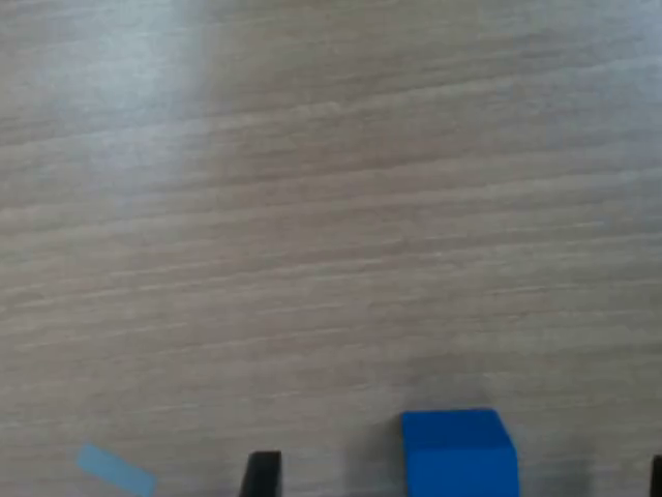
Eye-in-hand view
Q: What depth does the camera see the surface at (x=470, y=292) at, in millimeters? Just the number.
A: 168
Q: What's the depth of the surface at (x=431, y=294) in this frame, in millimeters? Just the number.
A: 169
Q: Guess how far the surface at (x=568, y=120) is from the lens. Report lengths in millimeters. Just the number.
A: 163
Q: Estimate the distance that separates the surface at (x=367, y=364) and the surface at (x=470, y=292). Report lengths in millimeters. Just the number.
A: 34
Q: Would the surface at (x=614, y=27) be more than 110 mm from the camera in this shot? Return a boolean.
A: True
